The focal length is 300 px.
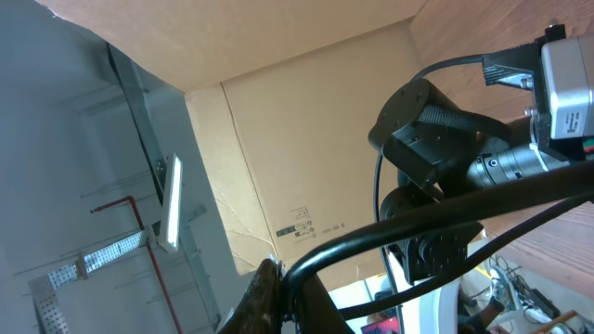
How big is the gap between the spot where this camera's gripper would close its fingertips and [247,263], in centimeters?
95.5

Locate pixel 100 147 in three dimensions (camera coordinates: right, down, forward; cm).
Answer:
(-215.0, -19.7, 332.3)

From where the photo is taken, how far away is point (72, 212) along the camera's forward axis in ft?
9.154

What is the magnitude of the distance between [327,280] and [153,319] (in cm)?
314.4

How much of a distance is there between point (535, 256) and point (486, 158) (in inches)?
29.25

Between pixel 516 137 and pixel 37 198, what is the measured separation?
3.278 m

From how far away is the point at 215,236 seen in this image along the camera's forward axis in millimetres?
3632

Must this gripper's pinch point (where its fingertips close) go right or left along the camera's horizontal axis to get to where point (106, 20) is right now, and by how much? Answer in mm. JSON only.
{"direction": "left", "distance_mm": 309}

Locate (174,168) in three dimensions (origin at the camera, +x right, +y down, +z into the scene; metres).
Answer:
(-1.286, 0.028, 3.215)

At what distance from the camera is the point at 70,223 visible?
2.738 meters

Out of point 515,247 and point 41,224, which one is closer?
point 515,247

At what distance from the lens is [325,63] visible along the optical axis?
3.155ft

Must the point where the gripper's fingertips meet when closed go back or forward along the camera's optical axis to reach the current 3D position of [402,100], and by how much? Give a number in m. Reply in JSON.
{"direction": "forward", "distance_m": 0.165}

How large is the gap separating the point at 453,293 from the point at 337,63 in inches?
31.56

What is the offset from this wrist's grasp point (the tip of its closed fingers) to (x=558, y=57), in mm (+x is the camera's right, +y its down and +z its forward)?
(144, -94, 69)

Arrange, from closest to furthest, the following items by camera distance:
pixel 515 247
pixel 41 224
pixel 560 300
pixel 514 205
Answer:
pixel 514 205
pixel 515 247
pixel 560 300
pixel 41 224

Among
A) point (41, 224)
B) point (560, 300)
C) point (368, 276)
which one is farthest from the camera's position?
point (41, 224)

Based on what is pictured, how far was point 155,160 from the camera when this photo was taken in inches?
130.81

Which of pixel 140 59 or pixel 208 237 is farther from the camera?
pixel 208 237

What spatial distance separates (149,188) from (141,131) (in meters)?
0.658

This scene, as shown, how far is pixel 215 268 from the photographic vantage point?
11.956ft

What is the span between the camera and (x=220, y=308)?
3.665 meters

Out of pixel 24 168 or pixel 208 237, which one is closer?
pixel 24 168

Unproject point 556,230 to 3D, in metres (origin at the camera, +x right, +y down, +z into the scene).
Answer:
(0.589, 0.146, 0.673)

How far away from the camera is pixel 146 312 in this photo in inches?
127.65

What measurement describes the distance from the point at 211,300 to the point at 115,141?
7.074 ft

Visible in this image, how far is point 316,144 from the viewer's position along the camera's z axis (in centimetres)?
97.5
